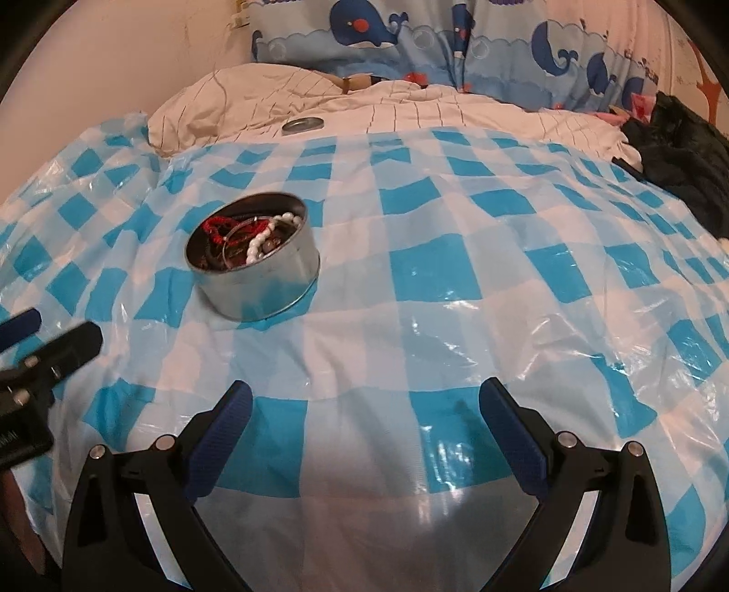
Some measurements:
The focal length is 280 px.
So how far away from us is the tin at [264, 292] in this picture?
Answer: The camera is 17.3 centimeters from the tin at [264, 292].
what is distance of pixel [413, 361] to the camera
Answer: It's roughly 14.3 centimeters from the lens.
Is it pixel [329, 107] or pixel [242, 487] that's closer to the camera?
Answer: Pixel [242, 487] is closer to the camera.
Let me know the depth of pixel [506, 399].
Answer: It's roughly 8.9 centimeters from the lens.
What's the straight distance from the tin at [264, 292] over to pixel [587, 265]?
Answer: Around 25.0 centimeters, point to point.
Estimate how far from the lens pixel [479, 495] is.
Answer: Looks like 8.7 centimeters.
